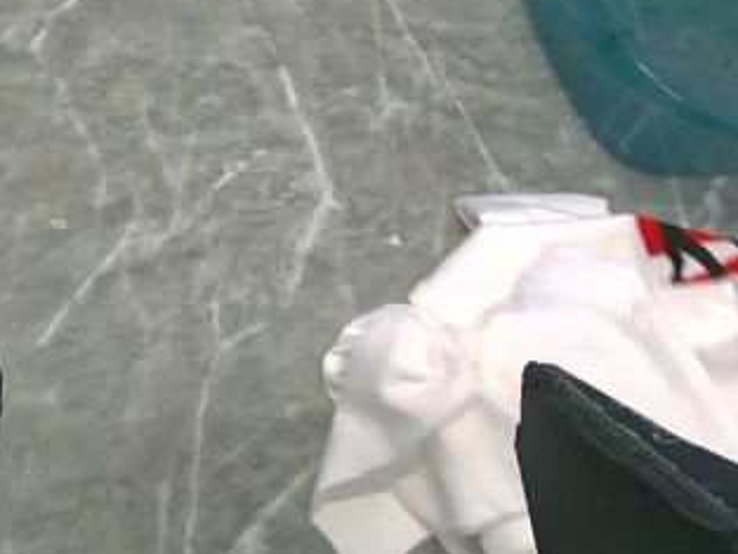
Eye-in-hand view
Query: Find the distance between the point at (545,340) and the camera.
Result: That's 40.9 cm.
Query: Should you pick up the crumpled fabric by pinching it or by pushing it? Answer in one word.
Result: Pinching
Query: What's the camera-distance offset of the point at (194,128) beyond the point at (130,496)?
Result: Depth difference is 11.0 cm.
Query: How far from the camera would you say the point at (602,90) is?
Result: Its depth is about 56.5 cm.
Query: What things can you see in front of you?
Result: White cloth, teal plastic object, marbled surface
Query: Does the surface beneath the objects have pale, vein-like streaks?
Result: Yes, it does
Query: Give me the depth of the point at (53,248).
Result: Maybe 43.6 cm.
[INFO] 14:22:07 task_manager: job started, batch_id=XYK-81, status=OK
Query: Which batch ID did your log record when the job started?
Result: XYK-81
